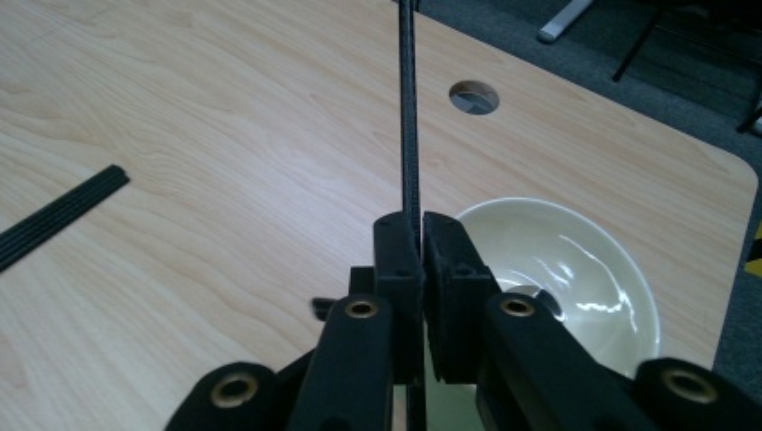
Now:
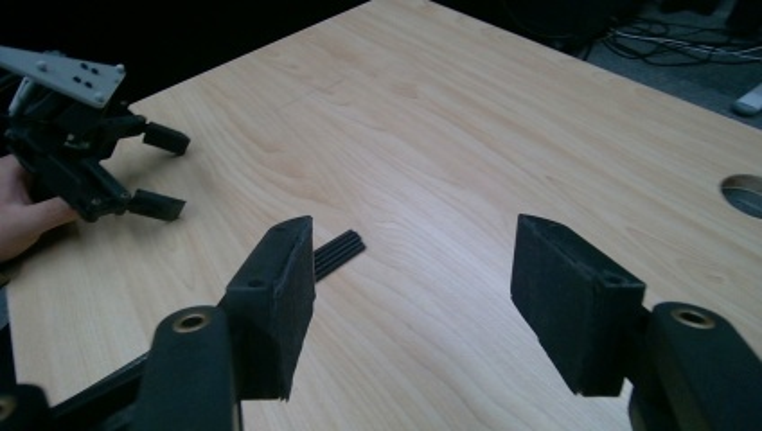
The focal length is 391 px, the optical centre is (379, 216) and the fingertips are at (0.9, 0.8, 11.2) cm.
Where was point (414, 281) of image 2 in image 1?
[178, 203]
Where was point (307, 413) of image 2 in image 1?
[63, 338]
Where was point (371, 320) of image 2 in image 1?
[133, 245]
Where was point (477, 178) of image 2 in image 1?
[246, 102]
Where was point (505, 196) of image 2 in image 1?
[272, 116]
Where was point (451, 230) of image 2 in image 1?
[218, 153]
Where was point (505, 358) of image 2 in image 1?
[260, 255]
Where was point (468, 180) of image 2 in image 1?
[237, 105]
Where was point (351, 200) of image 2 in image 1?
[115, 135]
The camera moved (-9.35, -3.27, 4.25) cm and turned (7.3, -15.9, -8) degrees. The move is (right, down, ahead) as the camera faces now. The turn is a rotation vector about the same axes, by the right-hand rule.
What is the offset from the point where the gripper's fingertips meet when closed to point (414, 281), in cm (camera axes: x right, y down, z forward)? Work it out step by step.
Match in image 1: (178, 203)
Lens distortion: small
With the camera's turn undone = (178, 203) rotated by (-7.3, 15.9, 8) degrees = (301, 234)
Parallax in x = 301 − 414 = -113 px
Pixels from centre = 301 − 379 = -78 px
Depth = (focal length × move right − pixels from centre × move ahead) ÷ parallax = (391 × (-9.35) − (-78) × 4.25) ÷ (-113) = (-3655.85 − (-331.5)) ÷ (-113) = -3324.35 ÷ (-113) = 29.4 cm
Right of the camera = (x − centre x) × depth ÷ focal length = (414 − 379) × 29.4 ÷ 391 = 2.6 cm
Down from the camera = (y − centre y) × depth ÷ focal length = (281 − 216) × 29.4 ÷ 391 = 4.9 cm
Offset = (right, down, depth) − fingertips = (2.6, 4.9, 29.4) − (0.9, 0.8, 11.2) = (1.7, 4.1, 18.2) cm
If I closed now, would that point be between the fingertips? no
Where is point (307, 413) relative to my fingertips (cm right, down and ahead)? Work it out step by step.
Match in image 1: (63, 338)
Lens distortion: small
With the camera's turn undone = (63, 338) rotated by (-7.3, 15.9, 8) degrees = (190, 337)
Parallax in x = 190 − 307 = -117 px
Pixels from centre = 190 − 379 = -189 px
Depth = (focal length × move right − pixels from centre × move ahead) ÷ parallax = (391 × (-9.35) − (-189) × 4.25) ÷ (-117) = (-3655.85 − (-803.25)) ÷ (-117) = -2852.6 ÷ (-117) = 24.4 cm
Right of the camera = (x − centre x) × depth ÷ focal length = (307 − 379) × 24.4 ÷ 391 = -4.5 cm
Down from the camera = (y − centre y) × depth ÷ focal length = (413 − 216) × 24.4 ÷ 391 = 12.3 cm
Offset = (right, down, depth) − fingertips = (-4.5, 12.3, 24.4) − (0.9, 0.8, 11.2) = (-5.4, 11.5, 13.2) cm
If I closed now, would that point be between the fingertips? no
